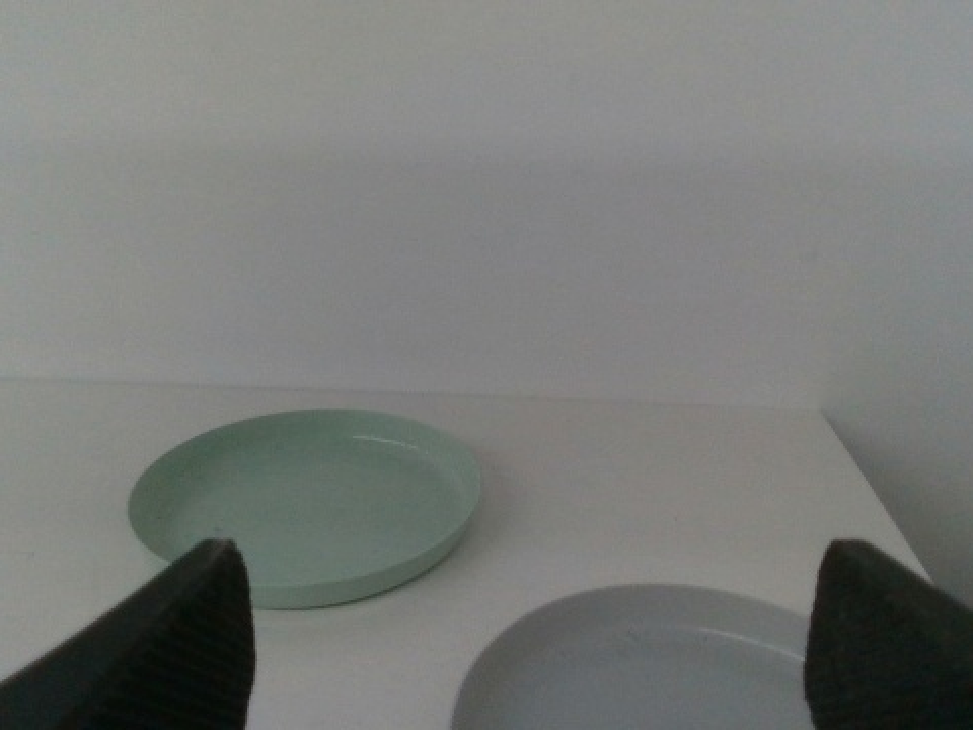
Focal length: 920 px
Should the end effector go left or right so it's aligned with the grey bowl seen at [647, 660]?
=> right
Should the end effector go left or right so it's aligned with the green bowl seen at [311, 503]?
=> left
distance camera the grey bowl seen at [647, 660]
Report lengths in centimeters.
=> 40.9 centimetres
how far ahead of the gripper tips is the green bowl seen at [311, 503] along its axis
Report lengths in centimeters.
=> 36.8 centimetres
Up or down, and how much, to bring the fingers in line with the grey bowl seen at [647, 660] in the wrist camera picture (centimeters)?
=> down by 19.5 centimetres
